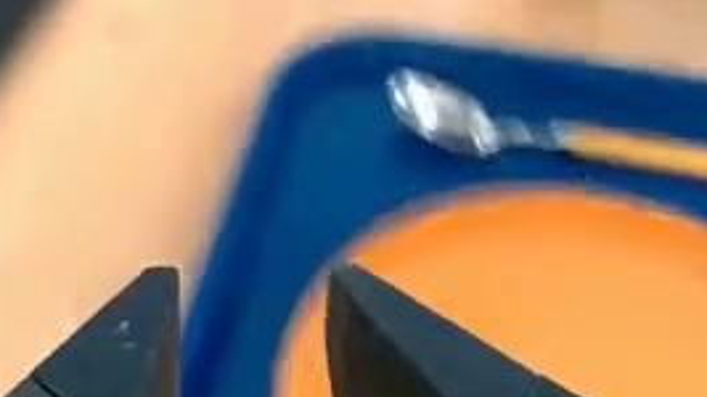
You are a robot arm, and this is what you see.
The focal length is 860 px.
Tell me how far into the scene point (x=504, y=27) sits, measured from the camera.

Depth: 0.570 metres.

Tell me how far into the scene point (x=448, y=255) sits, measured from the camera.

Depth: 0.427 metres.

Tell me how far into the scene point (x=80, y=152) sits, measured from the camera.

Depth: 0.461 metres.

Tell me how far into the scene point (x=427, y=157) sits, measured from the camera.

Depth: 0.487 metres.

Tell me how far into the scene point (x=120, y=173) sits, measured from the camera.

Depth: 0.454 metres.

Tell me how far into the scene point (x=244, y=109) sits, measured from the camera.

Depth: 0.496 metres.

